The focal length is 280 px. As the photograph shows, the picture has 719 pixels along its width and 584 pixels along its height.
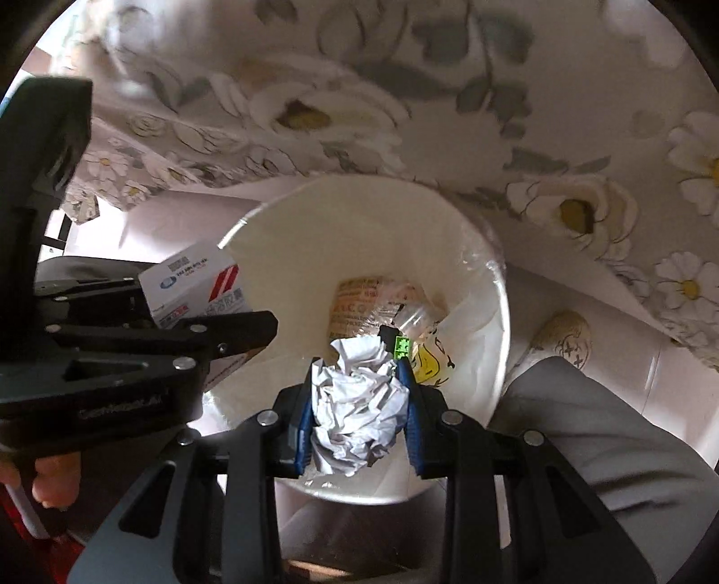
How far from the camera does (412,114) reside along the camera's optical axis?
7.8cm

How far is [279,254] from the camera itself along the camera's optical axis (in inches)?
10.55

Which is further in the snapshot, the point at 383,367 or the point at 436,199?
the point at 436,199

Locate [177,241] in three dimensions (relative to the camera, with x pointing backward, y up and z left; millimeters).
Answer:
(-660, 167, 541)

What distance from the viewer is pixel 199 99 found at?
87 mm

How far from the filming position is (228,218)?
0.609 m

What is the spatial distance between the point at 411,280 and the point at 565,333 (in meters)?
0.269

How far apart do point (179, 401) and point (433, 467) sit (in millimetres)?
75

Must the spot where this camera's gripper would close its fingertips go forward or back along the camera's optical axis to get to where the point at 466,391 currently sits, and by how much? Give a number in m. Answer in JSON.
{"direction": "forward", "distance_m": 0.056}

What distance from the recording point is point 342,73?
0.064 m

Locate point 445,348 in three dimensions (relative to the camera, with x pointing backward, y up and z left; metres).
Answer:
(-0.276, -0.053, -0.086)

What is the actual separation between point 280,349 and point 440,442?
272 millimetres

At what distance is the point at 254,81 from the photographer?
7.3 centimetres

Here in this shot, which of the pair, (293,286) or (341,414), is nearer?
(341,414)

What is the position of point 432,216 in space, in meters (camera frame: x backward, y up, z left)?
(-0.183, 0.057, -0.049)

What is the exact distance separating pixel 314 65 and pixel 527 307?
455 millimetres

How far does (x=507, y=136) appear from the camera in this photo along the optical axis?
71mm

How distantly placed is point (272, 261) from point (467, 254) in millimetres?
191

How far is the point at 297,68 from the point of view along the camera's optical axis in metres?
0.064

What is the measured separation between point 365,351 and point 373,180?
0.132m

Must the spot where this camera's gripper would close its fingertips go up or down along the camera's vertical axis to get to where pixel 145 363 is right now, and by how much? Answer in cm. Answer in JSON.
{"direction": "up", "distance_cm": 1.9}

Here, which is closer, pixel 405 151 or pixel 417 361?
pixel 405 151

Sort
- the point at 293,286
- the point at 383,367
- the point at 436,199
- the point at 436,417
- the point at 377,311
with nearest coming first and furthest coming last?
the point at 436,417
the point at 383,367
the point at 436,199
the point at 293,286
the point at 377,311

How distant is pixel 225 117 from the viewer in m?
0.104

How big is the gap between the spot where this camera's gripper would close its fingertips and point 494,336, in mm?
89

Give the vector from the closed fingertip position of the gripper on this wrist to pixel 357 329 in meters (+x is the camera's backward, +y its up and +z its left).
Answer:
(-0.324, -0.015, 0.009)

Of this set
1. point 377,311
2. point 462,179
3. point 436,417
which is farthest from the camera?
point 377,311
